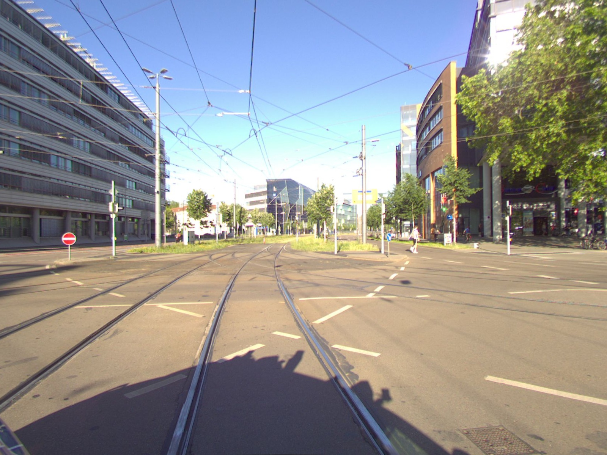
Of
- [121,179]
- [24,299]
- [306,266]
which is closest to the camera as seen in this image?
[24,299]

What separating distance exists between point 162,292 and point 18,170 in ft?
122

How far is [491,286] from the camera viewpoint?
11.1m

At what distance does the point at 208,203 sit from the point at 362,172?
1803 cm

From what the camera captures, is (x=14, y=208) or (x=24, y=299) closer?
(x=24, y=299)

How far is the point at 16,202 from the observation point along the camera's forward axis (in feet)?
120

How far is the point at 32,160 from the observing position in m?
38.8

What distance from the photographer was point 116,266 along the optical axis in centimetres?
1929

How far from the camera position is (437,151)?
5715 centimetres

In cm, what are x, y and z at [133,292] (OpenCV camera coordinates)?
(-464, 173, 1012)

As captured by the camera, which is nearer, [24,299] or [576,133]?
[24,299]

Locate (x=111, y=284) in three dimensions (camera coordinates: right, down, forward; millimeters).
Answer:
(-6240, 1802, 11979)

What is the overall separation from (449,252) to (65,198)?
43.6m

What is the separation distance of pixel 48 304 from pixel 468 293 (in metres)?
10.3

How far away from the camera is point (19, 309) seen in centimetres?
769

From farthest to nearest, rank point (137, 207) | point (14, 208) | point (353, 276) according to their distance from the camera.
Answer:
point (137, 207) → point (14, 208) → point (353, 276)

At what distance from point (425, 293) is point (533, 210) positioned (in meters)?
46.0

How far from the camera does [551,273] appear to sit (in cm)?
1493

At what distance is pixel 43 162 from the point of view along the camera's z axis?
1602 inches

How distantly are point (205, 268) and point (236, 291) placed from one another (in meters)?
8.35

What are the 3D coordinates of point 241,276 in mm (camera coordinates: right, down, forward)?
(-2369, 1811, 14332)

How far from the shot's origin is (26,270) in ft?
52.3
